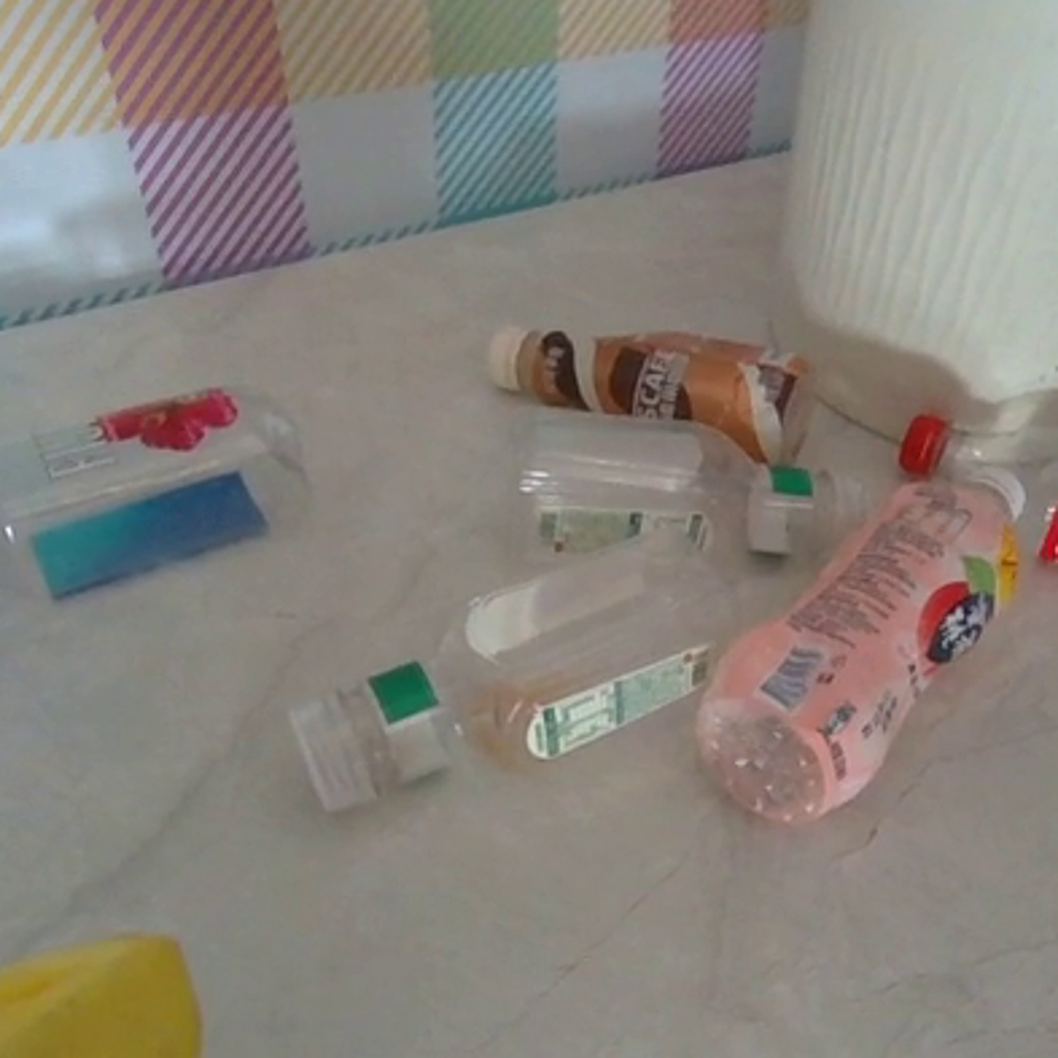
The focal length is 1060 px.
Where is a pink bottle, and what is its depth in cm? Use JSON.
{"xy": [806, 703], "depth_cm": 36.7}
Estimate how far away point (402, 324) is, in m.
0.590
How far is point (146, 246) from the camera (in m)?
0.588
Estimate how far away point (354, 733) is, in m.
0.358
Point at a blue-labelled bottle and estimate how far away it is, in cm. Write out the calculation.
Location: (65, 510)
Opposite edges: (56, 432), (97, 586)
Size in pixels = √((97 − 56)² + (586 − 432)²) = 159 px
Real size ≈ 6.4 cm
Depth = focal length × real size ÷ size in pixels = 1060 × 6.4 ÷ 159 = 42.7 cm
